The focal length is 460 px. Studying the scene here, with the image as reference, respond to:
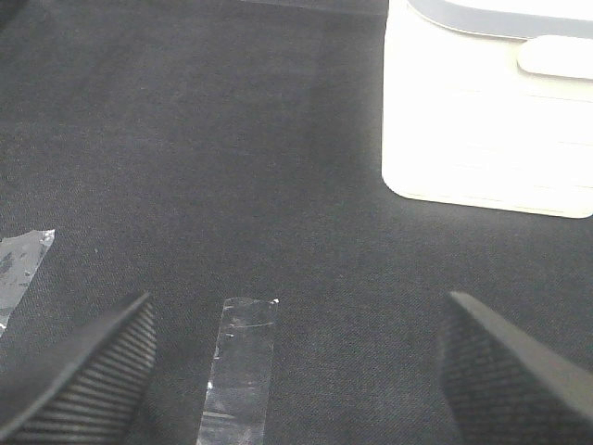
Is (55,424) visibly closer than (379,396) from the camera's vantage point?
Yes

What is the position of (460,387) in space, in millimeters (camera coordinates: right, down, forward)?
(38, 42, 107)

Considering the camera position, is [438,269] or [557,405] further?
[438,269]

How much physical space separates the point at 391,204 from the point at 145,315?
367 mm

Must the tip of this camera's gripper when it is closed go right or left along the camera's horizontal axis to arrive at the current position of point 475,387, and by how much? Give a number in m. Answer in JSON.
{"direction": "right", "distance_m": 0.038}

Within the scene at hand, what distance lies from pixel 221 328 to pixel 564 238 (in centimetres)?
32.0

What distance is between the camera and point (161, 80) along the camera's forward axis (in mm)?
567

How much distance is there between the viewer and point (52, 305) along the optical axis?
0.376 m

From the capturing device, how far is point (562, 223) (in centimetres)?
44.3

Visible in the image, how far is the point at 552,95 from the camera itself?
0.332 m

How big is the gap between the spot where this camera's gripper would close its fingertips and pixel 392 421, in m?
0.249

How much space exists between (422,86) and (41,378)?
1.077ft

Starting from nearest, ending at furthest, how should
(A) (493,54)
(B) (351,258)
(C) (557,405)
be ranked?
(C) (557,405), (A) (493,54), (B) (351,258)

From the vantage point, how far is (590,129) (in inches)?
13.85

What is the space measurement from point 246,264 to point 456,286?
181 mm

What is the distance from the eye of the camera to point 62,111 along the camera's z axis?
0.525 metres

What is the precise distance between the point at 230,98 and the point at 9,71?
27.3 cm

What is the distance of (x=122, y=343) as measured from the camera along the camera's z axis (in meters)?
0.099

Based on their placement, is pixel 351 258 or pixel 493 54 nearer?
pixel 493 54

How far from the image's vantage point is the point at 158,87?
55.8 centimetres

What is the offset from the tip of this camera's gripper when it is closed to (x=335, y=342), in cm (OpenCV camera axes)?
(3.0, 7.5, 24.3)

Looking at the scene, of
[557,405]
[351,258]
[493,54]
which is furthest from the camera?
[351,258]

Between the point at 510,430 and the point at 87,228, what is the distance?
16.12 inches

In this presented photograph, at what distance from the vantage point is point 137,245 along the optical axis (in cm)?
41.5

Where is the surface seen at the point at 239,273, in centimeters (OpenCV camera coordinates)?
(-4.9, 5.8, 40.0)

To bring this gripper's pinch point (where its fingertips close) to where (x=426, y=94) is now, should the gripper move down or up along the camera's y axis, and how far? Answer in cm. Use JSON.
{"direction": "up", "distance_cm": 11.7}

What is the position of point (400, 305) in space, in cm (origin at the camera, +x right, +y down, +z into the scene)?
(8.6, 8.2, 38.5)
